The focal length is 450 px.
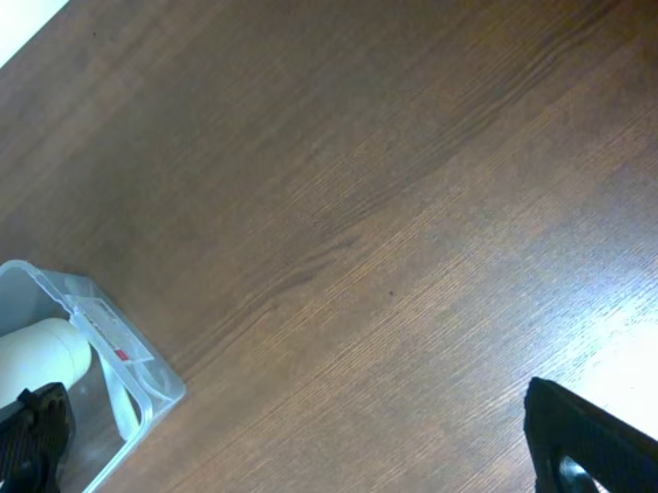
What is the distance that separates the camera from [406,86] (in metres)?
0.43

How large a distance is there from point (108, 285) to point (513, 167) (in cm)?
40.5

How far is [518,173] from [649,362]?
0.608ft

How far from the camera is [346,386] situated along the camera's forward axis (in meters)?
0.41

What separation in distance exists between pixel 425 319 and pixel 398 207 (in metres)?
0.10

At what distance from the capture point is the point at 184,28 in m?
0.46

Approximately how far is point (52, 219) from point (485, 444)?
0.48 metres

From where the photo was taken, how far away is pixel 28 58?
0.47 meters

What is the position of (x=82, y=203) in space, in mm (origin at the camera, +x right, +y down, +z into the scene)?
(-262, -46, 450)

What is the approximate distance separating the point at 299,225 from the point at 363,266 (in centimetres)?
7.2

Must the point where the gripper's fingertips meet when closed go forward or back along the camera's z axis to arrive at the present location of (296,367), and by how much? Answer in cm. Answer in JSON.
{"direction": "forward", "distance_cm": 31.7}

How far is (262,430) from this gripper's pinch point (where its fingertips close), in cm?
34.6

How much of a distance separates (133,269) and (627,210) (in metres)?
0.46

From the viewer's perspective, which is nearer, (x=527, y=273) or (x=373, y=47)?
(x=527, y=273)

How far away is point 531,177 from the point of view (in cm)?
40.9

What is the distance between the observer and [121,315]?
16.55 inches

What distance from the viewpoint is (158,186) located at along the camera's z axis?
1.453 ft

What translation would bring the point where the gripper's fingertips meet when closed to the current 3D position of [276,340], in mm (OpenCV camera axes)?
(-41, 54, 321)

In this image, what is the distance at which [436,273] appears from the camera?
408 millimetres

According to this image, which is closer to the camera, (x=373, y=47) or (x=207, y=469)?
(x=207, y=469)

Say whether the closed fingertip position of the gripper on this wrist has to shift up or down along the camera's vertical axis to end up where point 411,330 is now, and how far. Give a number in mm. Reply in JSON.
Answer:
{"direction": "down", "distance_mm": 40}

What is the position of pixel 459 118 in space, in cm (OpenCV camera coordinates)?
(11.9, -11.8, 42.0)

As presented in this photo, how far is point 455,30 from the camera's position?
429 mm

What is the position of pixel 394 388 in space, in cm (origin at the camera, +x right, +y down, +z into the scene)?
(5.7, 12.6, 40.1)
